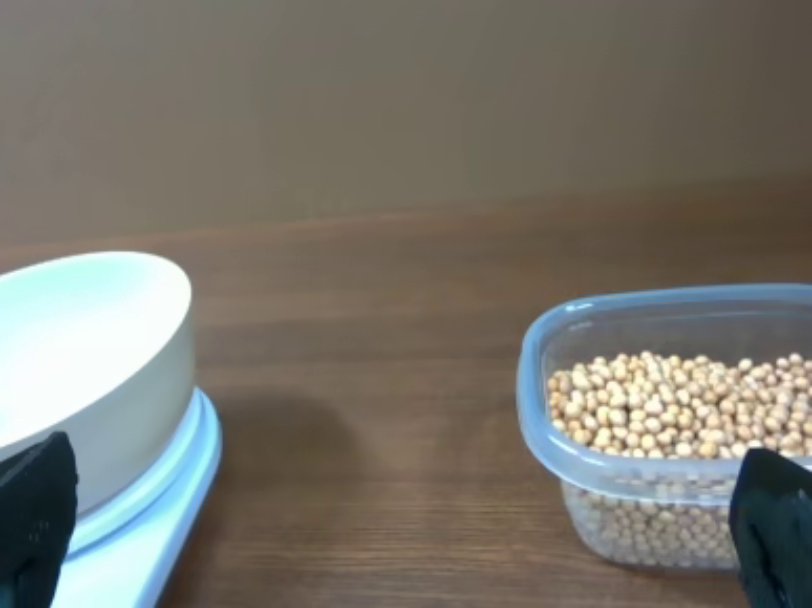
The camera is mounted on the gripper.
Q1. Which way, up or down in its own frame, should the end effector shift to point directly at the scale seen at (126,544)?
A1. Move down.

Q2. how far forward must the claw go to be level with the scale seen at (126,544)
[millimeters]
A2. Estimated 142 mm.

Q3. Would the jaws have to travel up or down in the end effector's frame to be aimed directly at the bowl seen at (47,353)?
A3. It's down in the gripper's frame.

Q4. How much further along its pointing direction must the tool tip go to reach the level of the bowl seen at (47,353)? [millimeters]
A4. 250 mm ahead.

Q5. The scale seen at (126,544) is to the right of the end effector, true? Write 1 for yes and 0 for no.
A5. 0

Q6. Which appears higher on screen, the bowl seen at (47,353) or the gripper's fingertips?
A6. The bowl seen at (47,353) is higher in the image.

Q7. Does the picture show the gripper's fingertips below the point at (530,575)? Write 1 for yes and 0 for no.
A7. 0.

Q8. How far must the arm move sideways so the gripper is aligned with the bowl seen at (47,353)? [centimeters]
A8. About 20.8 cm left.

